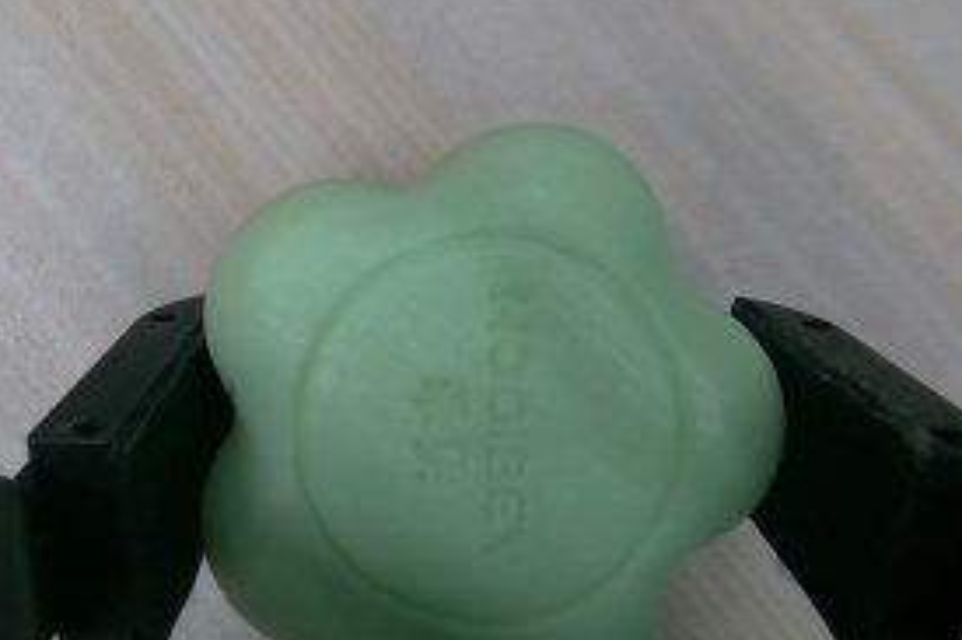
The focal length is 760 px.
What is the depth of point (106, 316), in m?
0.115
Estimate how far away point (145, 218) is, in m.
0.115
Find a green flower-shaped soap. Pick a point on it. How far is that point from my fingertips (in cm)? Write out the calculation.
Where the fingertips would meet: at (461, 330), depth: about 11.2 cm
Green flower-shaped soap: at (508, 435), depth: about 6.6 cm
Ahead = object depth - fingertip depth = 6.6 - 11.2 = -4.6 cm
Right of the fingertips: about 0.1 cm
Down from the fingertips: about 0.6 cm
Total distance = sqrt(ahead^2 + right^2 + down^2) = sqrt((-4.6)^2 + 0.1^2 + 0.6^2) = 4.6 cm
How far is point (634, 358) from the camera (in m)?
0.068
